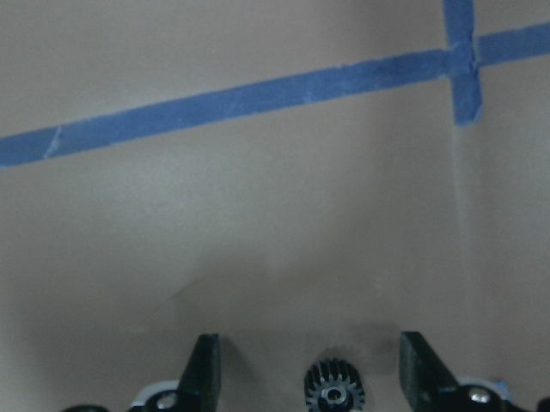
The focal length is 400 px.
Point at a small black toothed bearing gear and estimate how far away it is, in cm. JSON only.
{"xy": [333, 386], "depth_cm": 14.7}
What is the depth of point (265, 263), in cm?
14.6
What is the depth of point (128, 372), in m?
0.154
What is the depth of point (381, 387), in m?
0.157
